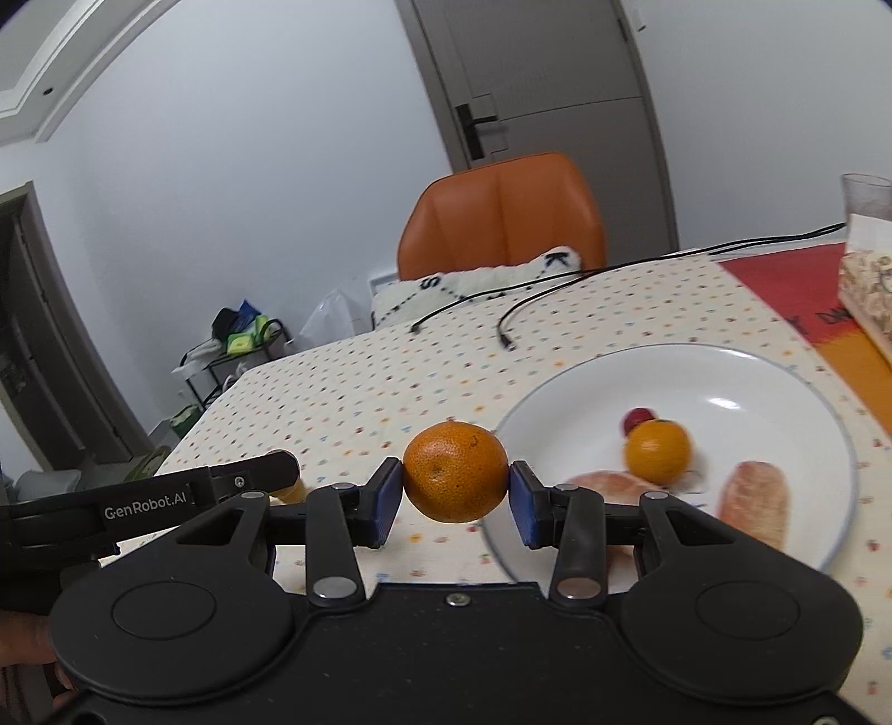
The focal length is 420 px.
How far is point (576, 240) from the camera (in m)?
0.738
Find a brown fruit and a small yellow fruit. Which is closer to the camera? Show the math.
Brown fruit: pixel (456, 464), depth ≈ 12.4 cm
Small yellow fruit: pixel (658, 452), depth ≈ 19.4 cm
Depths: 12.4 < 19.4
Closer: brown fruit
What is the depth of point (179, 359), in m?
2.072
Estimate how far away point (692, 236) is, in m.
1.402
